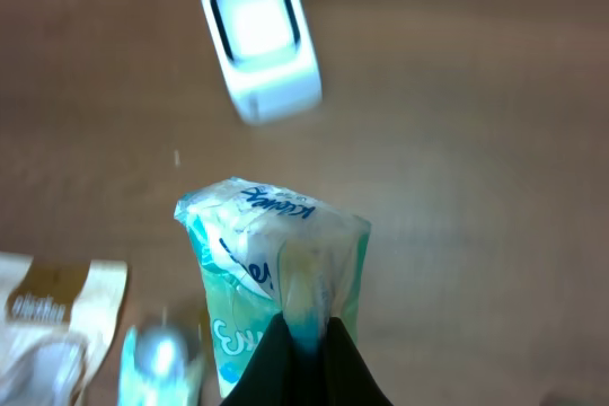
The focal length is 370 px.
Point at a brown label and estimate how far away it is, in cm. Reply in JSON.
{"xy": [41, 302], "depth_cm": 36.1}
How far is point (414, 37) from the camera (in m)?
0.40
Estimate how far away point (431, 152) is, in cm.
37.3
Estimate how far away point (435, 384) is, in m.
0.33
